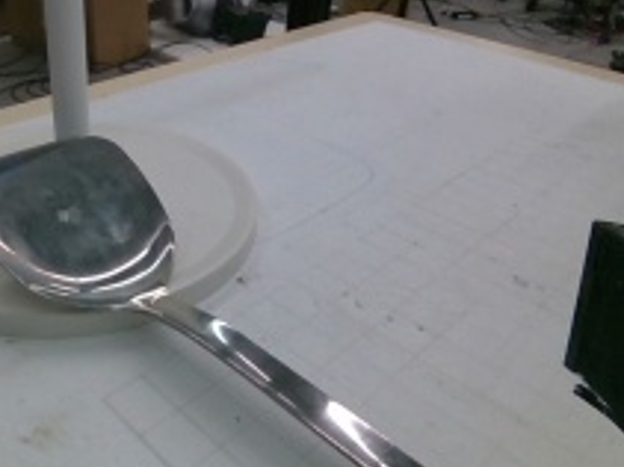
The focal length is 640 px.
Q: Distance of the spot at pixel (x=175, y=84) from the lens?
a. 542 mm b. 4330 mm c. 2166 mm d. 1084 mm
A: a
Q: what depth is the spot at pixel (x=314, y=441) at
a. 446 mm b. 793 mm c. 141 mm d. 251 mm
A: d
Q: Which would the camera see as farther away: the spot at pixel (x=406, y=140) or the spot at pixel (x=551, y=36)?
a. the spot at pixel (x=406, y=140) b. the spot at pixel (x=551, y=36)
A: b
